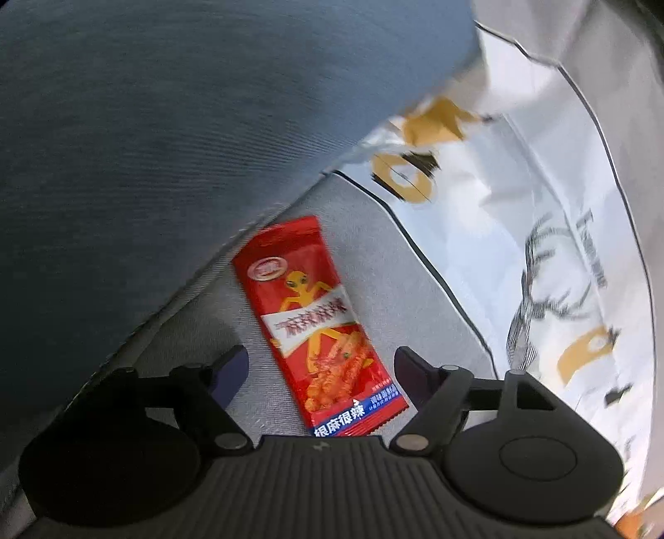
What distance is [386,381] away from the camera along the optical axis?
0.597 ft

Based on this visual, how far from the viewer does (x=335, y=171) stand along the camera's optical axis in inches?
9.16

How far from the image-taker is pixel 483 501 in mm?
38

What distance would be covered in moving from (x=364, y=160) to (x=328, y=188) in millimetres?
53

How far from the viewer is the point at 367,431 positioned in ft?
0.56

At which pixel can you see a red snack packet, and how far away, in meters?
(315, 319), 0.182 meters

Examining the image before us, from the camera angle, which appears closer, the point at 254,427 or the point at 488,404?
the point at 488,404

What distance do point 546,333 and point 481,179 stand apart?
0.751ft

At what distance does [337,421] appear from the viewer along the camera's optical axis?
0.547 feet

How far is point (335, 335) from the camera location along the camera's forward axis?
18.2cm

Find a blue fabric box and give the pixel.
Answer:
[166,124]

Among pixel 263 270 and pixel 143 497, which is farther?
pixel 263 270

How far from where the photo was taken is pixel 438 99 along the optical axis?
21.7cm

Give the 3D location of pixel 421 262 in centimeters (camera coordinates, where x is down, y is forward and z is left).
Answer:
(-1.2, 23.5, -7.6)

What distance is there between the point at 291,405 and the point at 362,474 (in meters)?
0.13

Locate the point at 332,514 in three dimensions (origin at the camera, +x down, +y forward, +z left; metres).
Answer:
(0.039, 0.039, -0.001)

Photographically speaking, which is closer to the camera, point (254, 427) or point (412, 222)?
point (254, 427)

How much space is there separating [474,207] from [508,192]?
4.9cm

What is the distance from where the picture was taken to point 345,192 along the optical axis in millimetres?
226
